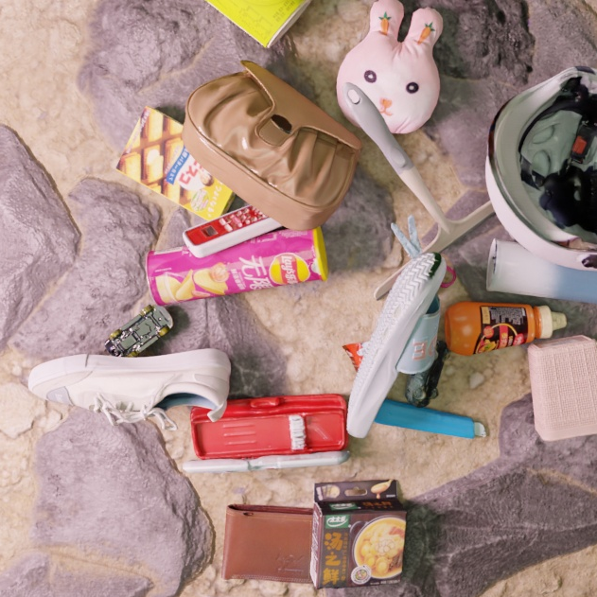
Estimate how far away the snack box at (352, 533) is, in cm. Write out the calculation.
Edge pixels: (358, 480), (358, 586)
Physical size parallel to the image plane ≈ 13.5 cm
Size in the image = 586 - 480 = 106 px
Focal length ≈ 870 px
Depth = focal length * physical size / size in the image = 870 * 13.5 / 106 = 110.8 cm
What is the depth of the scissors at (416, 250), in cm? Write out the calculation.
Edge pixels: (393, 222), (444, 288)
Physical size parallel to the image plane ≈ 10.0 cm
Size in the image = sqrt((444 - 393)^2 + (288 - 222)^2) = 83 px
Depth = focal length * physical size / size in the image = 870 * 10.0 / 83 = 104.8 cm
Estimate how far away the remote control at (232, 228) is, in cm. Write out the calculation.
Edge pixels: (188, 249), (270, 217)
Physical size parallel to the image plane ≈ 10.5 cm
Size in the image = sqrt((270 - 188)^2 + (249 - 217)^2) = 88 px
Depth = focal length * physical size / size in the image = 870 * 10.5 / 88 = 103.8 cm
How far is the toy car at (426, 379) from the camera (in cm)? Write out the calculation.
Edge pixels: (440, 340), (421, 407)
Physical size parallel to the image plane ≈ 8.8 cm
Size in the image = sqrt((440 - 421)^2 + (407 - 340)^2) = 70 px
Depth = focal length * physical size / size in the image = 870 * 8.8 / 70 = 109.4 cm
